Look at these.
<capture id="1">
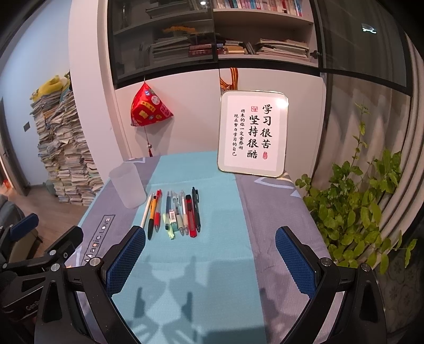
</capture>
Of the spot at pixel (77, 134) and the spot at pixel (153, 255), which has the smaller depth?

Pretty sure it's the spot at pixel (153, 255).

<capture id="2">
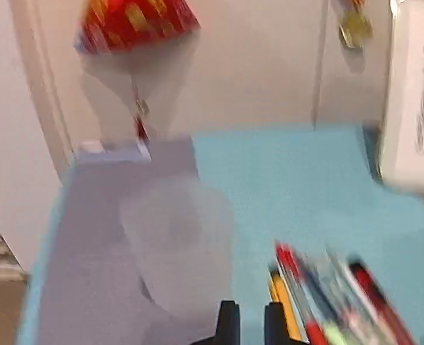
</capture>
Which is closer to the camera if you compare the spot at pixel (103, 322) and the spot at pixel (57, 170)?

The spot at pixel (103, 322) sits closer.

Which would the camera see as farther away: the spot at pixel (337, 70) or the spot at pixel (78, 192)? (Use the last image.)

Farther: the spot at pixel (337, 70)

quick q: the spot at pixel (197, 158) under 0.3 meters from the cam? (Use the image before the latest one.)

no

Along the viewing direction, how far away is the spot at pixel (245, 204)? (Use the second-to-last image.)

Around 0.364 meters.

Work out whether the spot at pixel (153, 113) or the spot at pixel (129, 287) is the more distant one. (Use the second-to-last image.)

It would be the spot at pixel (153, 113).

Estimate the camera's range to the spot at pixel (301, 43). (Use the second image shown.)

Roughly 0.635 meters.

